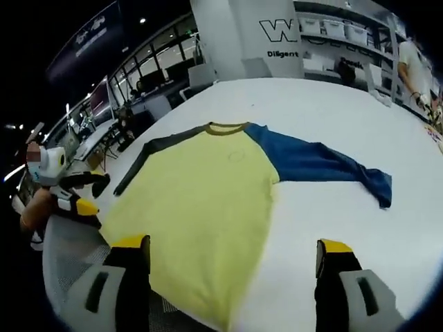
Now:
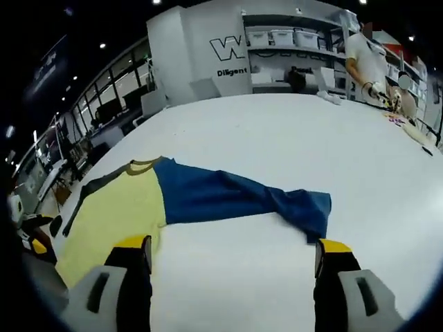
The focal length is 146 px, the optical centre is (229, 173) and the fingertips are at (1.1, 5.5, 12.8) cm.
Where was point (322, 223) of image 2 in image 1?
[390, 194]
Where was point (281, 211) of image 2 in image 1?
[365, 182]
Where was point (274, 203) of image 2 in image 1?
[362, 175]
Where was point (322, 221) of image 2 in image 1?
[390, 193]
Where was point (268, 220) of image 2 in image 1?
[357, 187]
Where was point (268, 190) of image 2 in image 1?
[358, 165]
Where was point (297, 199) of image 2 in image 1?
[374, 175]
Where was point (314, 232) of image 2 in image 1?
[386, 199]
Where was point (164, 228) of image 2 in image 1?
[277, 184]
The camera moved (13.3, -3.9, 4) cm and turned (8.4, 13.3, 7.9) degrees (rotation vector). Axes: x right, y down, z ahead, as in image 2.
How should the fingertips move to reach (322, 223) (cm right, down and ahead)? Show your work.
Same point in image 1: (390, 194)
Lens distortion: too large to triangulate
Depth: about 14.9 cm
Right of the camera: about 11.7 cm
Down from the camera: about 6.3 cm
From the fingertips = (right, down, depth) - fingertips = (11.7, 6.3, 14.9) - (1.1, 5.5, 12.8) = (10.6, 0.8, 2.1) cm
Would closing now pinch that exact spot? no
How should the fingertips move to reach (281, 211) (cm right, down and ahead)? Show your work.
Same point in image 1: (365, 182)
Lens distortion: too large to triangulate
Depth: about 18.9 cm
Right of the camera: about 7.2 cm
Down from the camera: about 5.4 cm
From the fingertips = (right, down, depth) - fingertips = (7.2, 5.4, 18.9) - (1.1, 5.5, 12.8) = (6.1, -0.1, 6.1) cm
Would closing now pinch that exact spot? no
